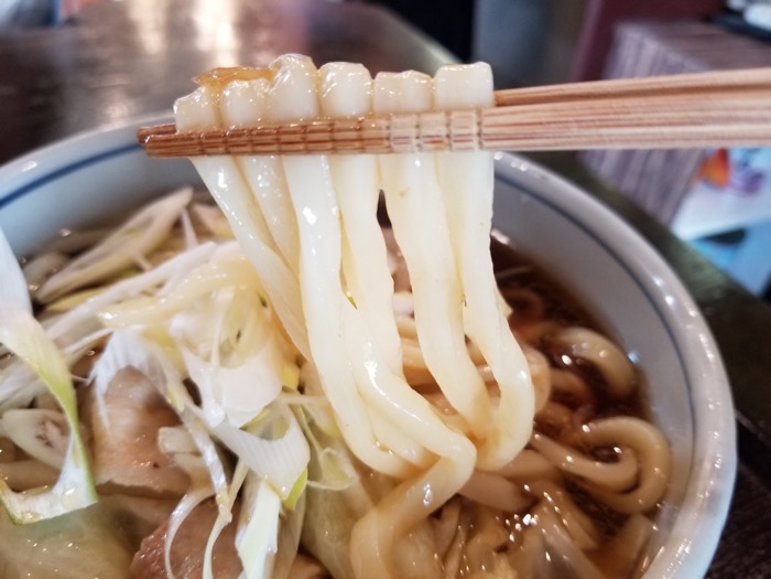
how wide would u say the green leek strip @ x=119, y=246 is
10 millimetres
Distance, the green leek strip @ x=119, y=246 to the sliced pork meat @ x=133, y=438?
A) 132 millimetres B) 71 millimetres C) 38 millimetres D) 20 millimetres
B)
the depth at the green leek strip @ x=119, y=246?
A) 183 millimetres B) 122 millimetres C) 413 millimetres D) 275 millimetres
D)
